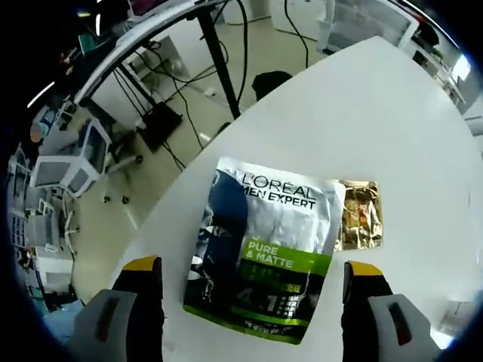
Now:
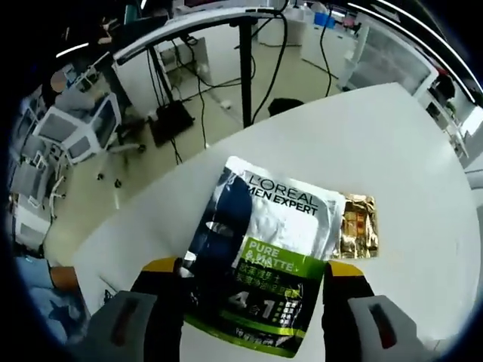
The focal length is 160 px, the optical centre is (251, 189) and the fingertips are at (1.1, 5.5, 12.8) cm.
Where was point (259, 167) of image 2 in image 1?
[251, 164]
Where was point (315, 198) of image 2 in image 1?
[312, 191]
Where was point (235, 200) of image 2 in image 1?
[231, 202]
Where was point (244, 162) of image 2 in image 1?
[235, 161]
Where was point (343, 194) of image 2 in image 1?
[343, 183]
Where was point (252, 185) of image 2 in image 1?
[245, 185]
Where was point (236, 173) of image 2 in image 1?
[228, 173]
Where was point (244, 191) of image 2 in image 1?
[239, 192]
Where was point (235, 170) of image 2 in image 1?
[227, 171]
